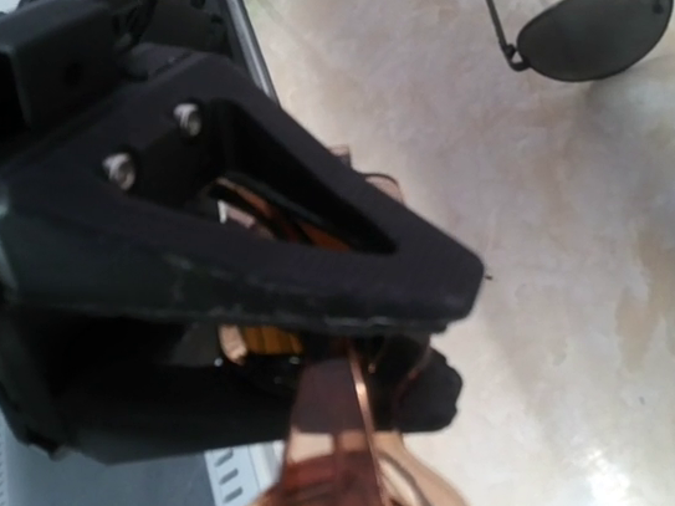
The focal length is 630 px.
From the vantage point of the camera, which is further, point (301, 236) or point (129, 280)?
point (301, 236)

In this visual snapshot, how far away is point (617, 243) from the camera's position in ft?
0.731

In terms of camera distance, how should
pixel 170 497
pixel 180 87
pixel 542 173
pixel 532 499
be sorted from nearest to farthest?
pixel 180 87 → pixel 532 499 → pixel 542 173 → pixel 170 497

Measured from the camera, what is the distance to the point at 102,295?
0.098m

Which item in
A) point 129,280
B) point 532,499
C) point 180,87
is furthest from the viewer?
point 532,499

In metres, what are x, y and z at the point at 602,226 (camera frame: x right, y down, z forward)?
(0.100, -0.010, 0.228)

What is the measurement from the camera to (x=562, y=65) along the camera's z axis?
0.228 m

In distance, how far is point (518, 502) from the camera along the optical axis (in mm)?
225

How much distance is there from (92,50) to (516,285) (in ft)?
0.610

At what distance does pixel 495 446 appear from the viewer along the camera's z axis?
0.238 meters

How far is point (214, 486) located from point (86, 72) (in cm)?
28.4

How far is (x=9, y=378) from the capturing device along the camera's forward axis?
12.9cm

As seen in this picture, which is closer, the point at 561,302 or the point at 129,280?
the point at 129,280

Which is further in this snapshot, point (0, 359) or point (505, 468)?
point (505, 468)

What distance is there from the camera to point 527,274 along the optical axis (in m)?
0.246

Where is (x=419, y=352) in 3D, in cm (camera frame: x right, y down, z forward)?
(1.5, 1.9, 11.8)

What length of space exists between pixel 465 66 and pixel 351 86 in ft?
0.255

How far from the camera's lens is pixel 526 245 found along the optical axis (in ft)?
0.819

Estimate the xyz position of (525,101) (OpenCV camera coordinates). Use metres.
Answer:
(0.082, -0.066, 0.266)

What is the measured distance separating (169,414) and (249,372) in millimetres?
18

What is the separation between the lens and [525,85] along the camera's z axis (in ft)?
0.878

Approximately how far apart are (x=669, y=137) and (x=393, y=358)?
16.2 centimetres
